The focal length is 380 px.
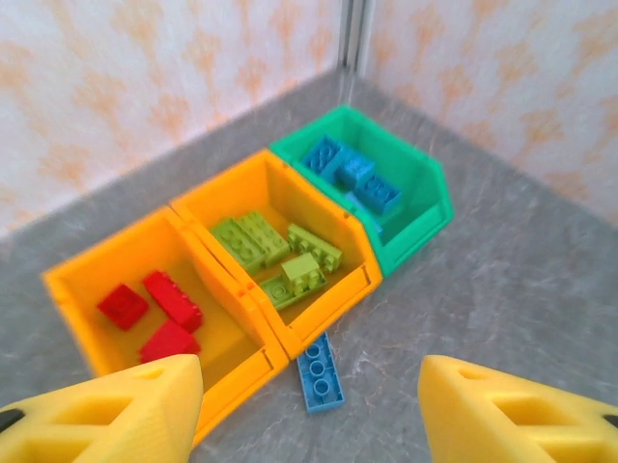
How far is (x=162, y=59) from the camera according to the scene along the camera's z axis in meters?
0.463

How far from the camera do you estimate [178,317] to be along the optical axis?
34.1 cm

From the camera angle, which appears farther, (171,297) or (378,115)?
(378,115)

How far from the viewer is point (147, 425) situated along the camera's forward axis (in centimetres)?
6.5

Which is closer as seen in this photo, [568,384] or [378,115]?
[568,384]

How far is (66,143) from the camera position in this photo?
1.449ft

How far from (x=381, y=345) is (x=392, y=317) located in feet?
0.106

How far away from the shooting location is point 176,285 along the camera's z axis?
0.363 meters

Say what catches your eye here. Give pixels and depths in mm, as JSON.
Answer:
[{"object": "green bin", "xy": [425, 206], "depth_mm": 436}, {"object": "blue bricks", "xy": [350, 176], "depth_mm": 442}, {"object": "loose blue brick", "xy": [319, 370], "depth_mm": 333}]

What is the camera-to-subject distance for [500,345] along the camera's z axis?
1.203 feet

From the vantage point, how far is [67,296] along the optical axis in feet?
0.994

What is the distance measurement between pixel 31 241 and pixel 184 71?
27.7 centimetres

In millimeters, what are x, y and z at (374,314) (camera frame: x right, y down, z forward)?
(71, 83, 383)

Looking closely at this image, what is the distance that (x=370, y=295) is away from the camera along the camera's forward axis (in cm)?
39.7

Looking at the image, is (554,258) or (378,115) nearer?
(554,258)

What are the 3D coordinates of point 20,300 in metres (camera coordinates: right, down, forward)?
(-0.290, 0.070, 0.385)

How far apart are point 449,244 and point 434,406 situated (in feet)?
1.247

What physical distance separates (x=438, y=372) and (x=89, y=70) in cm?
47.3
